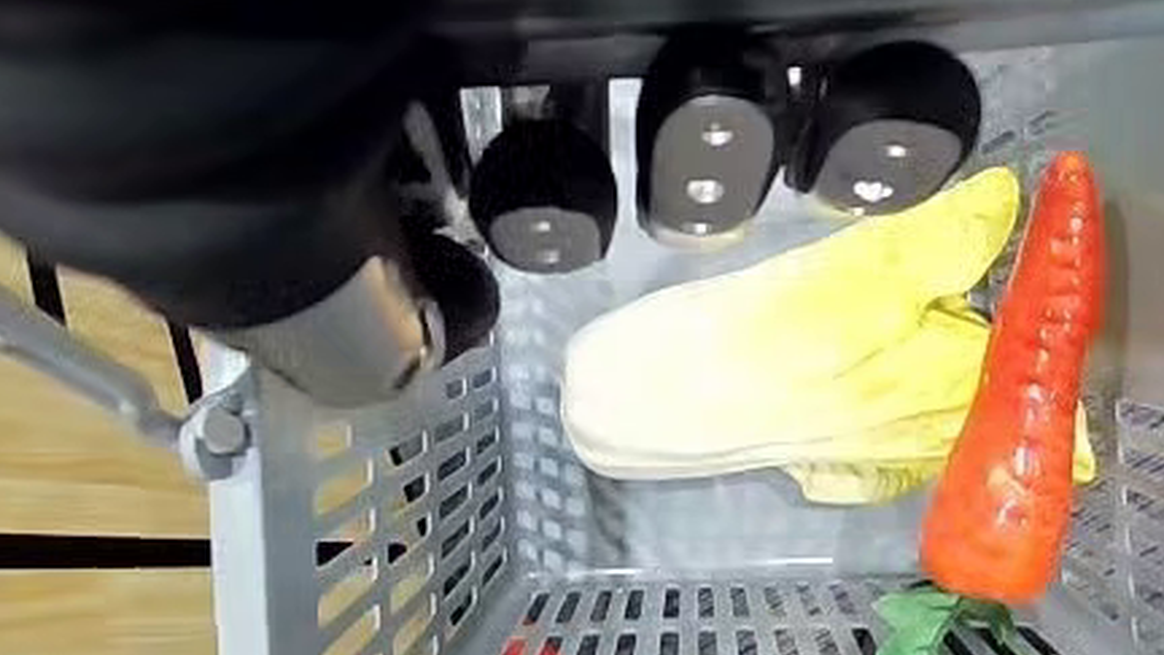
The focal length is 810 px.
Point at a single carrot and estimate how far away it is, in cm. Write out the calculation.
Pixel: (1017, 400)
Endpoints: (975, 597), (1099, 183)
Size in pixels = sqrt((1099 - 975)^2 + (597 - 183)^2) = 432 px
Actual size ≈ 13.6 cm
Distance from the camera = focal length * actual size / size in pixels = 810 * 13.6 / 432 = 25.5 cm
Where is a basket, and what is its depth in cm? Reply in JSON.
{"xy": [359, 535], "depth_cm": 21.8}
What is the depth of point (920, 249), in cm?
29.3
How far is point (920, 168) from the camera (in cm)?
9.1
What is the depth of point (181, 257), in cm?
6.7
